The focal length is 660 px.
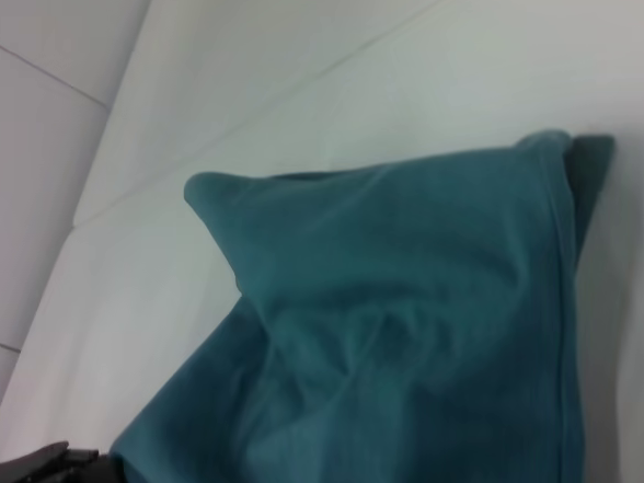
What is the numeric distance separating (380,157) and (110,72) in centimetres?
74.7

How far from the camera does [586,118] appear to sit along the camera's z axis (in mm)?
301

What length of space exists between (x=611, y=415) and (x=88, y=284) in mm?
633

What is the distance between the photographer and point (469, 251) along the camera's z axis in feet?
0.923

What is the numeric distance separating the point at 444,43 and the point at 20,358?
0.676 meters

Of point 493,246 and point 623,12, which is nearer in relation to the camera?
point 493,246

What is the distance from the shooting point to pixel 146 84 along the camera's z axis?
903mm

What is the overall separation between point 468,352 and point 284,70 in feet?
1.249

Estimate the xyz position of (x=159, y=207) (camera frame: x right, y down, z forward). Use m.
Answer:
(-0.165, -0.034, 0.676)

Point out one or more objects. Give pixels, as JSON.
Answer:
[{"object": "shirt", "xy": [403, 344]}]

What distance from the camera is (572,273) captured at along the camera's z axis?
261mm

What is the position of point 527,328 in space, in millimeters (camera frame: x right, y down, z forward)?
(79, 33, 255)

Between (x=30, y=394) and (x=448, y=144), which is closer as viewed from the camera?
(x=448, y=144)

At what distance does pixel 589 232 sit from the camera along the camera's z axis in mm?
275

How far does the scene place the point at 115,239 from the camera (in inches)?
29.31

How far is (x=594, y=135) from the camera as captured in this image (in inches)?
11.53

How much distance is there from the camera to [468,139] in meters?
0.356

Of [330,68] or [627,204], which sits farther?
[330,68]
